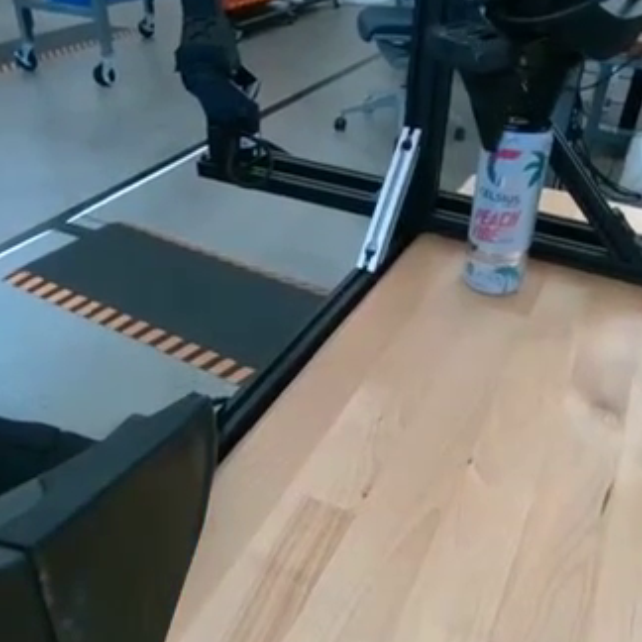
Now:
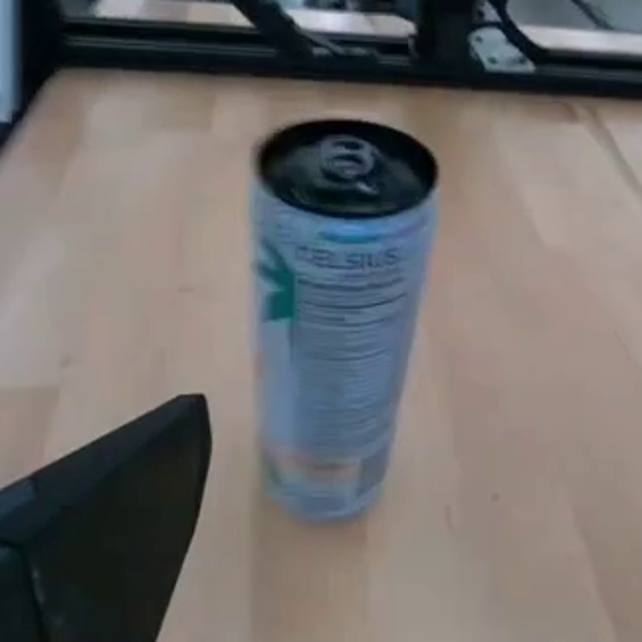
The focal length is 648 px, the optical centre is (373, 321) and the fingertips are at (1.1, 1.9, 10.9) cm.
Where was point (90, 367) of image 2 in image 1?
[379, 506]
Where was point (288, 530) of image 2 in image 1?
out of view
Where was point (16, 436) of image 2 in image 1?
[313, 545]
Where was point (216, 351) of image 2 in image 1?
[481, 530]
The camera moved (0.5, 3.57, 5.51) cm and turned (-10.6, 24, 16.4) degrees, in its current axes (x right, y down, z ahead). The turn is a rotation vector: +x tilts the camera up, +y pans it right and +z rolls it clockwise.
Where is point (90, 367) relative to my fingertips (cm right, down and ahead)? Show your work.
In image 1: (379, 506)
Lens distortion: small
Corrected for the turn = (379, 506) rotated by (10.6, -24, -16.4) degrees = (139, 421)
Shift in y = 421 - 367 = 54 px
Pixels from centre = 421 - 321 = 100 px
Depth = (focal length · move down - pixels from centre · move ahead) / shift = (648 · 3.57 - 100 · 5.51) / 54 = (2313.36 - 551) / 54 = 1762.36 / 54 = 32.6 cm
Right of the camera ≈ -14.4 cm
Down from the camera ≈ 2.3 cm
From the fingertips = (right, down, depth) - fingertips = (-14.4, 2.3, 32.6) - (1.1, 1.9, 10.9) = (-15.5, 0.4, 21.7) cm
Would the fingertips close on that exact spot? no
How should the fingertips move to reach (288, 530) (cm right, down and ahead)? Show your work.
In image 1: out of view, so can't triangulate
Depth by eye ≈ 26.8 cm
Right of the camera = (x - centre x) · depth / focal length = (288 - 373) · 26.8 / 648 = -3.5 cm
Down from the camera = (y - centre y) · depth / focal length = (530 - 321) · 26.8 / 648 = 8.6 cm
From the fingertips = (right, down, depth) - fingertips = (-3.5, 8.6, 26.8) - (1.1, 1.9, 10.9) = (-4.6, 6.7, 15.9) cm
Would the fingertips close on that exact spot? no
